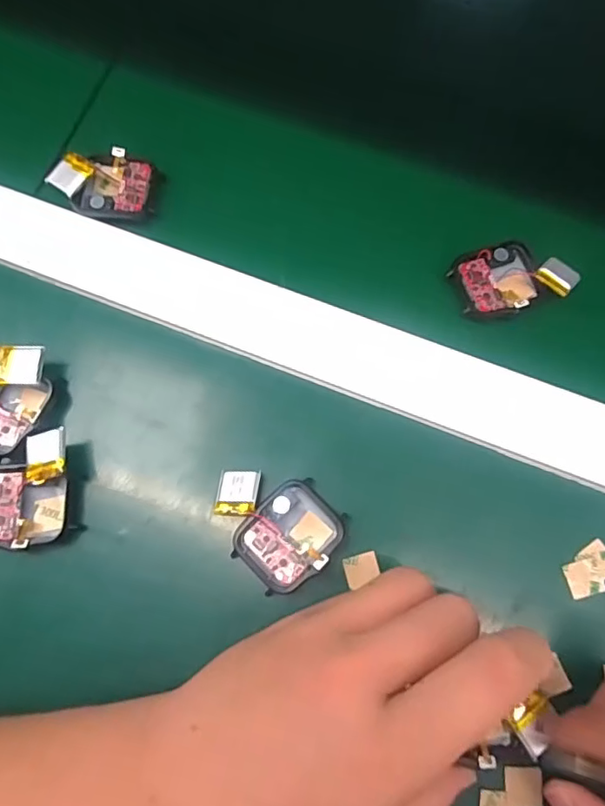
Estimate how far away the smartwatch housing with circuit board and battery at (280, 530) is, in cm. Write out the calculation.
Edge pixels: (252, 572), (329, 505)
True span: about 4.6 cm
Span in the image = sqrt((329 - 252)^2 + (572 - 505)^2) = 102 px
Focal length: about 530 px
Distance from the camera = focal length * true span / span in the image = 530 * 4.6 / 102 = 23.9 cm
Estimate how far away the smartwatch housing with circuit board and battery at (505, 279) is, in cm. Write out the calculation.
Edge pixels: (464, 310), (579, 275)
True span: about 6.2 cm
Span in the image = sqrt((579 - 464)^2 + (310 - 275)^2) = 120 px
Distance from the camera = focal length * true span / span in the image = 530 * 6.2 / 120 = 27.4 cm
